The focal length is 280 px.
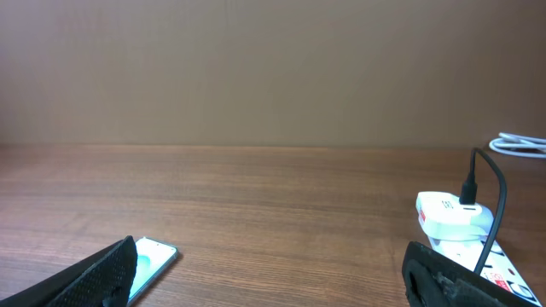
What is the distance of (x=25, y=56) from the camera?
674 mm

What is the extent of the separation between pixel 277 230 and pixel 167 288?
0.152 metres

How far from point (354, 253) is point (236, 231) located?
0.159 meters

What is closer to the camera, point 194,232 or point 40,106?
point 194,232

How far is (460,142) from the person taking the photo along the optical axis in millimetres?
561

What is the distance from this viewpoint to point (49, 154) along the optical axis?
70.5 centimetres

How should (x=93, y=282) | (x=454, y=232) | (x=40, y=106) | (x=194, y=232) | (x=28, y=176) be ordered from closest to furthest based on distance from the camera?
(x=93, y=282), (x=454, y=232), (x=194, y=232), (x=28, y=176), (x=40, y=106)

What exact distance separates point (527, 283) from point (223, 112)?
560 millimetres

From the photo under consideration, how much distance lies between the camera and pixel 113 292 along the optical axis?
0.271 ft

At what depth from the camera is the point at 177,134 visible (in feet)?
2.249

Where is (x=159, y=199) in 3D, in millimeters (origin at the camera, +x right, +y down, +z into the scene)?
(-192, 80, 476)

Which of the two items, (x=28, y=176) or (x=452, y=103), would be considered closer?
(x=452, y=103)

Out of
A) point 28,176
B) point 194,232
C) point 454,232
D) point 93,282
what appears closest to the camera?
point 93,282

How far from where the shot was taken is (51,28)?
62.8 cm

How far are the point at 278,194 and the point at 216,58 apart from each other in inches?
12.73

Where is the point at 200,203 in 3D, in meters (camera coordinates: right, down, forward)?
(-0.114, 0.084, 0.456)

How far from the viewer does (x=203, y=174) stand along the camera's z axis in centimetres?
54.5

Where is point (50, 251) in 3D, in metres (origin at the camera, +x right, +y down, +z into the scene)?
(-0.301, 0.137, 0.376)

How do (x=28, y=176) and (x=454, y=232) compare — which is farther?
(x=28, y=176)

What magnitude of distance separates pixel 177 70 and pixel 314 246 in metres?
0.479

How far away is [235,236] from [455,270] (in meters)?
0.331

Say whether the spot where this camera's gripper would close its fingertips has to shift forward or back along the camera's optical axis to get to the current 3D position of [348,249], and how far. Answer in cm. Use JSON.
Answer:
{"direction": "forward", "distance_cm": 24.5}

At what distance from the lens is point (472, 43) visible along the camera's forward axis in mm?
487

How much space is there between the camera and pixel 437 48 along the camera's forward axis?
500 millimetres

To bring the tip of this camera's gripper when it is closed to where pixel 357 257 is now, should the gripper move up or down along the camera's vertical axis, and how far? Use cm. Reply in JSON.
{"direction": "down", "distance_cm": 9.0}

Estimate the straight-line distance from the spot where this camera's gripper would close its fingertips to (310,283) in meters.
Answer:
0.237

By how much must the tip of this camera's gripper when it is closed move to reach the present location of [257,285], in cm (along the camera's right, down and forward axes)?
(-1.4, 11.1, 20.9)
